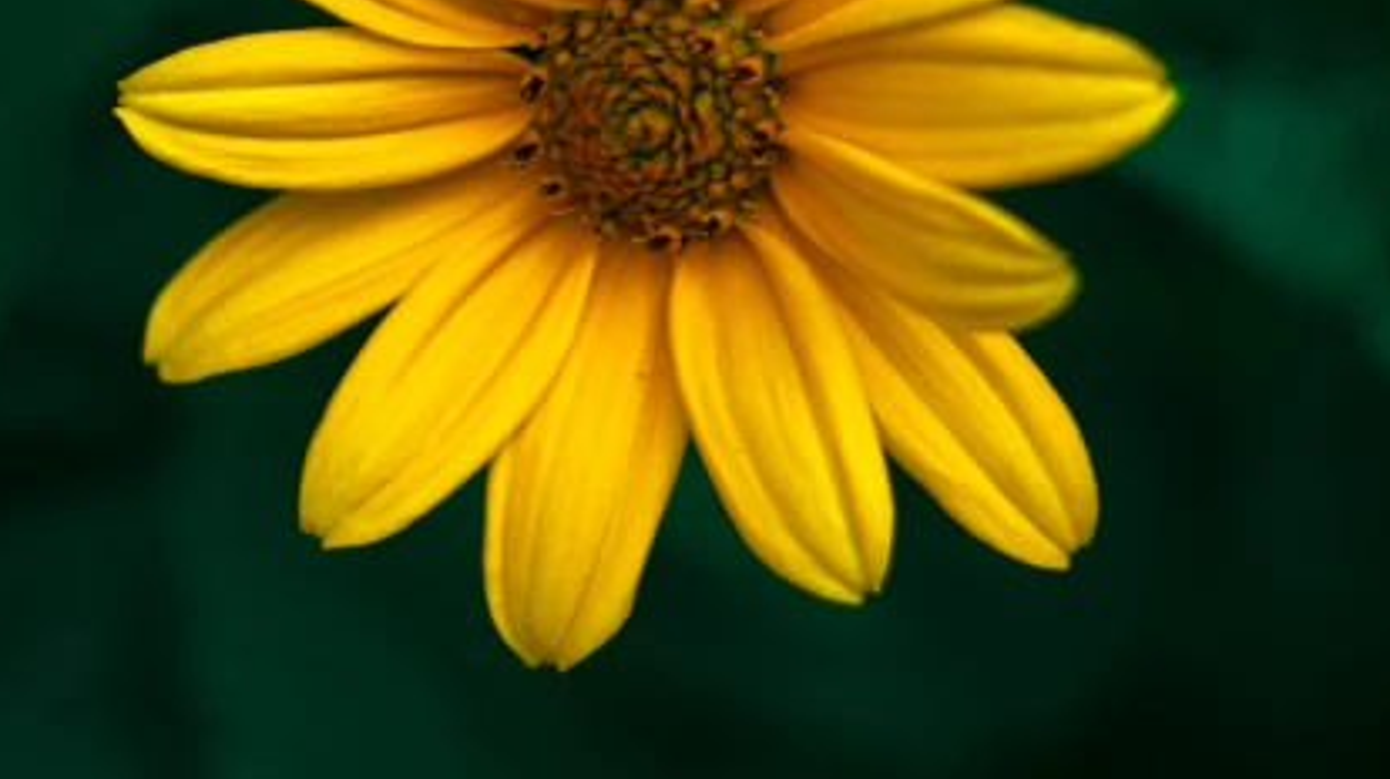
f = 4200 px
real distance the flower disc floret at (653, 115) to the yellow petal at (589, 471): 24 mm
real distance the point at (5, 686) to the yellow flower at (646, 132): 121 mm
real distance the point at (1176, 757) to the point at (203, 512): 76 mm
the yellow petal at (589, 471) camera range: 224 mm
